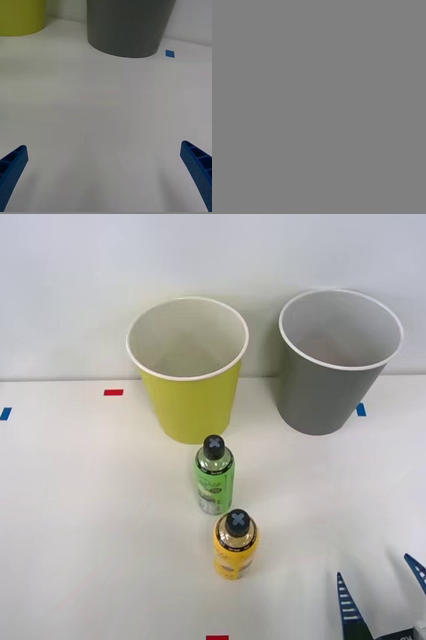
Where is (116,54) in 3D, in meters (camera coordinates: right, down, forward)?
(0.020, -0.100, 0.392)

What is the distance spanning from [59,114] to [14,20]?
0.262 meters

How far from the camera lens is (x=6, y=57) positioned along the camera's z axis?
0.333m

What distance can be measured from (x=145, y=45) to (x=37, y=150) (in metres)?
0.281

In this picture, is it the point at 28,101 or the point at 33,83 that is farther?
the point at 33,83

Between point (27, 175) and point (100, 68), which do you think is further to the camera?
point (100, 68)

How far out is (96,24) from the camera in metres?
0.378

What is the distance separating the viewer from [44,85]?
0.285 metres

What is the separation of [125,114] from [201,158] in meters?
0.134

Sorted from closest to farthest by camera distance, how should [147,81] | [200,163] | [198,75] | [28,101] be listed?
[200,163] < [28,101] < [147,81] < [198,75]

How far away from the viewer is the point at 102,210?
0.539 feet

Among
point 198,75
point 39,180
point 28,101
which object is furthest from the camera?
point 198,75

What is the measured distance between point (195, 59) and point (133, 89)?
0.210 m

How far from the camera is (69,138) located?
0.709 ft

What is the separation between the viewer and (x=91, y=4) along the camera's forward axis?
0.365m

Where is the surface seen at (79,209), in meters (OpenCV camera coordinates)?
(-0.020, 0.078, 0.163)

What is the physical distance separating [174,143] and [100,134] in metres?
0.081

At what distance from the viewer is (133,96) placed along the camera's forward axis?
29.3cm

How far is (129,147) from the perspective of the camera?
218 mm

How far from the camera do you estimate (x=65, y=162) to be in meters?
0.193

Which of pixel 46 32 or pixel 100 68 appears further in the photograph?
pixel 46 32

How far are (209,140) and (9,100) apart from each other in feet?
0.791

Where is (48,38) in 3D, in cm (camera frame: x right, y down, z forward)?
(-12.2, -14.3, 42.2)
